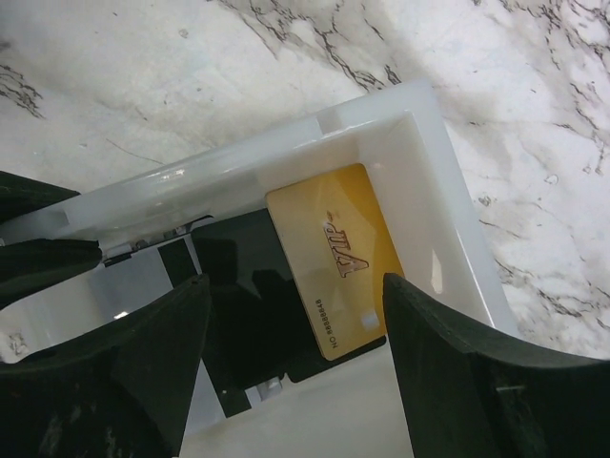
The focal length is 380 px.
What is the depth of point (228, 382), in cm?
18.2
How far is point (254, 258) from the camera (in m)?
0.177
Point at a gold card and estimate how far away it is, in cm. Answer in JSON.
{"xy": [331, 228], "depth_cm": 17.9}
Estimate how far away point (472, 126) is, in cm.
20.0
